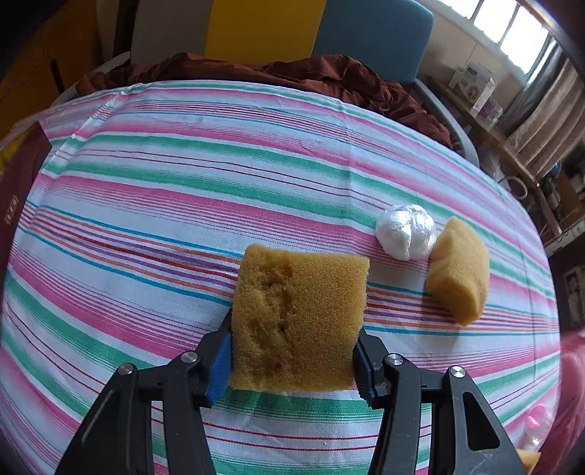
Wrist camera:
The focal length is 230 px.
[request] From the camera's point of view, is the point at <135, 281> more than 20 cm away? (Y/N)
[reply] N.
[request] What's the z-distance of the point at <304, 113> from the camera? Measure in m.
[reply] 0.220
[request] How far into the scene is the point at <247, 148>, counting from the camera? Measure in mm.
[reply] 178
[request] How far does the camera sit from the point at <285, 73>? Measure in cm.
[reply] 32.8
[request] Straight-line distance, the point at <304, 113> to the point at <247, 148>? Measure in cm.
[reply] 9.7
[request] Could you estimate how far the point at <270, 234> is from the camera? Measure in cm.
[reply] 14.6
